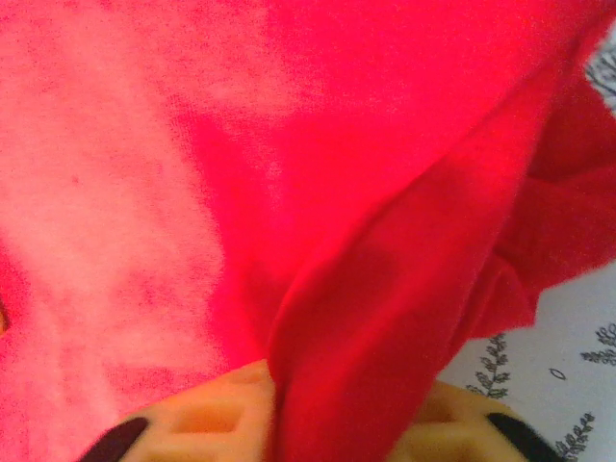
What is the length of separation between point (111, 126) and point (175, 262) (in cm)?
4.5

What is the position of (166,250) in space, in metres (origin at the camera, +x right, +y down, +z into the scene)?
(-0.043, 0.006, 0.112)

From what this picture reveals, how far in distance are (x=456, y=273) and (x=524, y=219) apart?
0.064 ft

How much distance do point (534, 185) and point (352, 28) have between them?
0.176 ft

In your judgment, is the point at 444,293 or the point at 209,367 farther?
the point at 209,367

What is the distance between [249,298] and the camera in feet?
0.35

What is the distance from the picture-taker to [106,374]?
0.12 meters

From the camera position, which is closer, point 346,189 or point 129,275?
point 346,189

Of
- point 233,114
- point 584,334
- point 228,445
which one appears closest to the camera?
point 228,445

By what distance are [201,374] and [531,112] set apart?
110 millimetres

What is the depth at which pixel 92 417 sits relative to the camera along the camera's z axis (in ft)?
0.43

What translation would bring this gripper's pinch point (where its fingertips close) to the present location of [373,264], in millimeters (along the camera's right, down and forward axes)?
(13, -28, -10)

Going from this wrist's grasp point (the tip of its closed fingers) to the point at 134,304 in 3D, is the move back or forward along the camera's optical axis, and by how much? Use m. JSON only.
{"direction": "forward", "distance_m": 0.024}

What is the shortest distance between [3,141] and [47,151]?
0.060 ft

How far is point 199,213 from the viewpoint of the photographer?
0.11 metres

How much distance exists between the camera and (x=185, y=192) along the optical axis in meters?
0.11

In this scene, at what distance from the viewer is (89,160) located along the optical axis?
0.12 meters

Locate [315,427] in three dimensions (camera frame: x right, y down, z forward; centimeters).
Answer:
(0.1, 3.4, 6.4)

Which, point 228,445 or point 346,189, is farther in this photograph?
point 346,189

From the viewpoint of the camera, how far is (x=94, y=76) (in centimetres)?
11.1

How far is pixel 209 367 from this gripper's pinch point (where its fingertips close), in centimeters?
3.8

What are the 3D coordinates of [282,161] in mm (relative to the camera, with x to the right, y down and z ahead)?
(-7, -18, 98)

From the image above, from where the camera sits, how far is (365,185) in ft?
0.30

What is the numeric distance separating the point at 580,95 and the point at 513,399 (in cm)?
6.8

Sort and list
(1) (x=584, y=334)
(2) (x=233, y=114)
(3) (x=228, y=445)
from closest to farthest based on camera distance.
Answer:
(3) (x=228, y=445)
(1) (x=584, y=334)
(2) (x=233, y=114)

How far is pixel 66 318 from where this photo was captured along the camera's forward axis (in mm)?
127

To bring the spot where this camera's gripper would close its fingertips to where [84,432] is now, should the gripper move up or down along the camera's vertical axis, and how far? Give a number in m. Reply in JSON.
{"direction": "down", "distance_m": 0.036}
